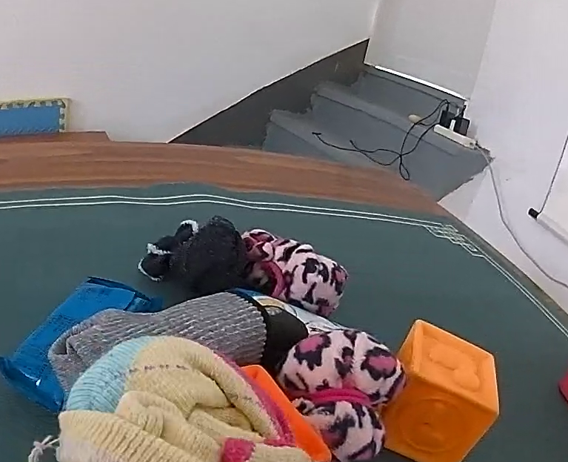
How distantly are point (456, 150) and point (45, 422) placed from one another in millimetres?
1589

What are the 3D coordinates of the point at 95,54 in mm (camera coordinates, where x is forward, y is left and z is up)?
(1679, 715, 771)

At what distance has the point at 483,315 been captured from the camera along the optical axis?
409 millimetres

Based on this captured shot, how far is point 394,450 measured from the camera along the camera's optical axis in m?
0.22

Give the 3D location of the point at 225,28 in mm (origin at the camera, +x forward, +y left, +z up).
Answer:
(1881, 212, 912)

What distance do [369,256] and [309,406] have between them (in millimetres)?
282

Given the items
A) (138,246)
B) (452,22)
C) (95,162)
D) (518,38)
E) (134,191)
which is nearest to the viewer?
(138,246)

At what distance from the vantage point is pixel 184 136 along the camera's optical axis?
2.04 meters

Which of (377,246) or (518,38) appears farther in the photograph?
(518,38)

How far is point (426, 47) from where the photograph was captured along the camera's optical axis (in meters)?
1.92

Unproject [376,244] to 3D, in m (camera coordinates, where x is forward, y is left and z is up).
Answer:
(0.481, -0.098, -0.011)

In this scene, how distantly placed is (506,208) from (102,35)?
5.422ft

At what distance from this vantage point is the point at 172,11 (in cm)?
174.1

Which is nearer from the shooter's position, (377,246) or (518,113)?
(377,246)

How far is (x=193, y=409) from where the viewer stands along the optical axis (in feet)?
0.31

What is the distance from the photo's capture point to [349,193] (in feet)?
2.05

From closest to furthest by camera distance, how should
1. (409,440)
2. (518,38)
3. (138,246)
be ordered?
(409,440)
(138,246)
(518,38)

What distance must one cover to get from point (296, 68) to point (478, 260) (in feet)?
5.89

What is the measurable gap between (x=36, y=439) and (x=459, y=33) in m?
2.05

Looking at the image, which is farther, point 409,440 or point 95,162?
point 95,162

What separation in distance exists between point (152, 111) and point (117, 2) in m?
0.53

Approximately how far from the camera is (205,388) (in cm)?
9.9

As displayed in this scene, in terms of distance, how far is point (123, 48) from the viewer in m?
1.72
